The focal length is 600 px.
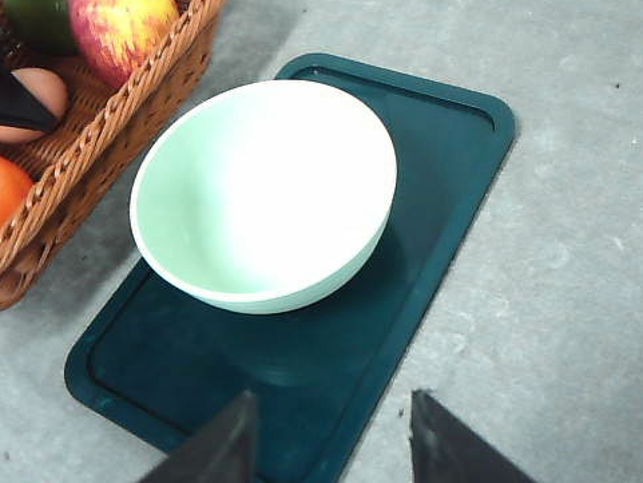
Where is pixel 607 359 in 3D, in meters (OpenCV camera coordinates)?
(0.137, 0.056, 0.286)

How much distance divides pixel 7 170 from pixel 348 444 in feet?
0.802

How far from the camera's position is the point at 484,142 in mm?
360

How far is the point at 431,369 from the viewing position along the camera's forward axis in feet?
0.979

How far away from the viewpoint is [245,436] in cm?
10.6

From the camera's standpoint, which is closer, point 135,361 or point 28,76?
point 135,361

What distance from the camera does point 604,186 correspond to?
0.335 m

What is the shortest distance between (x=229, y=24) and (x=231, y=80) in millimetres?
60

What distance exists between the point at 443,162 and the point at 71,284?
0.233 m

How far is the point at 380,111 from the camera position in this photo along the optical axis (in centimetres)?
38.9

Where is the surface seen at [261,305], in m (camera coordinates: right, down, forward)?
(-0.028, 0.029, 0.275)

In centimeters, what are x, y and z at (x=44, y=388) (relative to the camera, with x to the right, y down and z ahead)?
(-15.1, 8.1, 33.1)

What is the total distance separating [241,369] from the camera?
1.029ft

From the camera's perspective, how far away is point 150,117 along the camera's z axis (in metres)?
0.397

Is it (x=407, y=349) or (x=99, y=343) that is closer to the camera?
(x=407, y=349)

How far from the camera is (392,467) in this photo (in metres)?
0.277

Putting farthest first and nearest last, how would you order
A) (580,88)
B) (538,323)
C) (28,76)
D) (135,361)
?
1. (28,76)
2. (580,88)
3. (135,361)
4. (538,323)

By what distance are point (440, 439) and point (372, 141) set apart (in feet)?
0.734

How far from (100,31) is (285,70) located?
117mm

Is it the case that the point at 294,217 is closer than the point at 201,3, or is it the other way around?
the point at 294,217

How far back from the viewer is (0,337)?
35.4 cm

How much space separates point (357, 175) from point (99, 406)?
0.181 metres

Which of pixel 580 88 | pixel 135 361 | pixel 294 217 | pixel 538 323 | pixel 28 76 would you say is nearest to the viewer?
pixel 538 323
